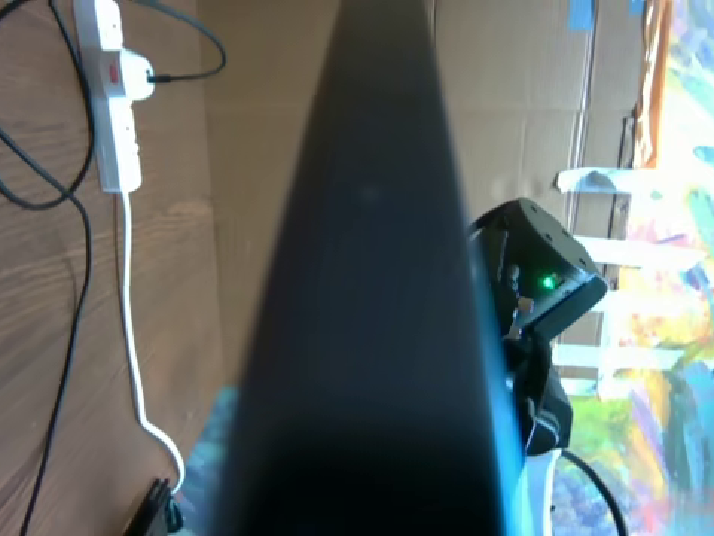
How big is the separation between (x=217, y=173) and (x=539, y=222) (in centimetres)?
81.9

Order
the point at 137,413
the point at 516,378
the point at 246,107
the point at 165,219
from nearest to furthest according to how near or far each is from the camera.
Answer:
the point at 516,378
the point at 137,413
the point at 165,219
the point at 246,107

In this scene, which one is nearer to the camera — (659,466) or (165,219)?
(165,219)

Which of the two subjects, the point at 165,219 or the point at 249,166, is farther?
the point at 249,166

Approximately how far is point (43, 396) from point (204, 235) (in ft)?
1.69

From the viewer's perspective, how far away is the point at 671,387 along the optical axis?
3.703 feet

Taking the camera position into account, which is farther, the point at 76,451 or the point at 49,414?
the point at 76,451

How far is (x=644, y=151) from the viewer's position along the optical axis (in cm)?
99.4

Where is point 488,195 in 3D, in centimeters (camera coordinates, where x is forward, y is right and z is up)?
(100.8, 27.3, 15.0)

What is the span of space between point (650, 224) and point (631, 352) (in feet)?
0.97

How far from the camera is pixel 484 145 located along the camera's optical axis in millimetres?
983

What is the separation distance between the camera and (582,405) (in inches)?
44.89

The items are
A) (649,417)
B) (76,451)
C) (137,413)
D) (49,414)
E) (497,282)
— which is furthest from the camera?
(649,417)

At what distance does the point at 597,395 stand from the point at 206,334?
2.939ft

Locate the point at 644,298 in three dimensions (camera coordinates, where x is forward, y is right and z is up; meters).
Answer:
(1.075, 0.638, -0.067)

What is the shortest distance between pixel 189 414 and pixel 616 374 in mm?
938

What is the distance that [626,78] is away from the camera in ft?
3.15

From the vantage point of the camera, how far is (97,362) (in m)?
0.53

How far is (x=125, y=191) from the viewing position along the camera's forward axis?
54.9 cm

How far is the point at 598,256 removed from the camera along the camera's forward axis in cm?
104.7

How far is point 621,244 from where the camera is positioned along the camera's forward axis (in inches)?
41.01

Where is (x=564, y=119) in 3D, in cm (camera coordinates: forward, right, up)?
(97.5, 41.7, 29.8)

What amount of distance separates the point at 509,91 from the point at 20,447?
0.95 m
